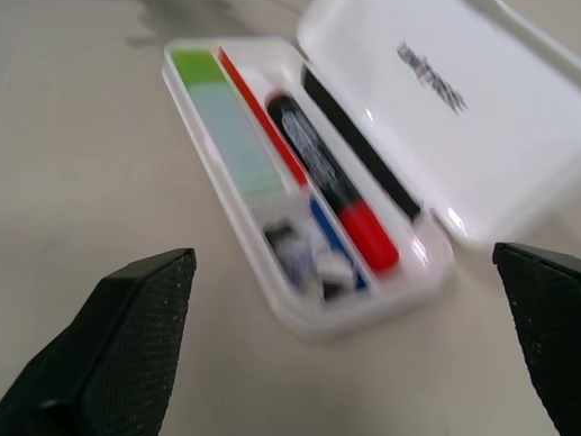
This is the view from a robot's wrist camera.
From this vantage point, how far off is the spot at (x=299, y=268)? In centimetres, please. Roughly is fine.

21 centimetres or so.

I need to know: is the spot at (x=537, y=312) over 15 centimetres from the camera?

no

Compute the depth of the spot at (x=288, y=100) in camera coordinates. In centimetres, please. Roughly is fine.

28 centimetres from the camera.

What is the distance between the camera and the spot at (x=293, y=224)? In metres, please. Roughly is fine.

Estimated at 0.22 metres.

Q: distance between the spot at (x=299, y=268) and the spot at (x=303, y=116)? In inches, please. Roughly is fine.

Straight line: 4 inches.

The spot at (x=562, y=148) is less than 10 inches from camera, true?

yes

